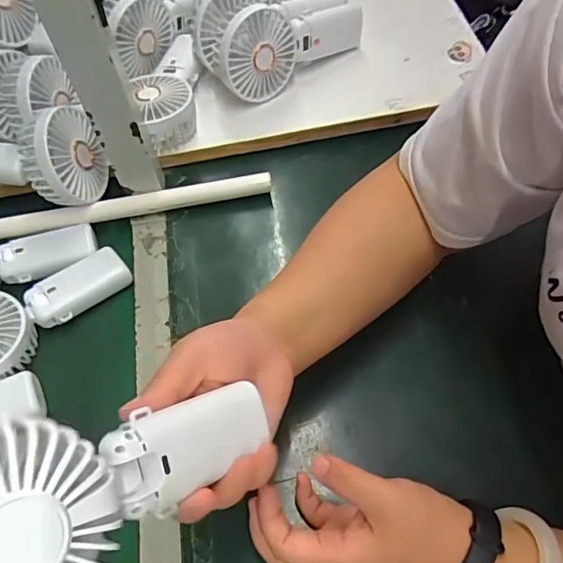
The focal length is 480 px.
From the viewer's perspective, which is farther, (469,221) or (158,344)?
(158,344)

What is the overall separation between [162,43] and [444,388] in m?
0.497

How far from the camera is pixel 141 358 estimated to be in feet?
1.383

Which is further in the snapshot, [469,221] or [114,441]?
[469,221]

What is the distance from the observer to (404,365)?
414mm

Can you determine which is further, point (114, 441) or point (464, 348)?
point (464, 348)

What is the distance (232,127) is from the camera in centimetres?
54.1

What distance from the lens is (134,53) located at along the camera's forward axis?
570mm

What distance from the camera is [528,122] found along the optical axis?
0.283 m

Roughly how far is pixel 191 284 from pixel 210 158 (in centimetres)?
16.4

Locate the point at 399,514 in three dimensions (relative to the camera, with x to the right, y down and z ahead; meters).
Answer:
(0.068, 0.135, 0.265)

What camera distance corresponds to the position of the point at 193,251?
1.561 feet

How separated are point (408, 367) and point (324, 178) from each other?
231mm

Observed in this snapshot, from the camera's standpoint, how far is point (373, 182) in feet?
1.310

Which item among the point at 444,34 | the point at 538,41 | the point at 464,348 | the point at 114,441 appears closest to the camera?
the point at 114,441

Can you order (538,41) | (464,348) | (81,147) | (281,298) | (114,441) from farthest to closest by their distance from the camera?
1. (81,147)
2. (464,348)
3. (281,298)
4. (538,41)
5. (114,441)

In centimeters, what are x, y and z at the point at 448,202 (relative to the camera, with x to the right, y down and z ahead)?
(11.8, -5.4, 35.1)

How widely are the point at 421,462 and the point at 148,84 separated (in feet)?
1.520

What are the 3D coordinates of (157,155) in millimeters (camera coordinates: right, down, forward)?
(-132, -131, 531)

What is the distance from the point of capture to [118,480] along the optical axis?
211 millimetres

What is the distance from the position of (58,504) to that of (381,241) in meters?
0.269

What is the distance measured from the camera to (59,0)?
51.1cm

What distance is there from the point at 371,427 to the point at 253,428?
152mm
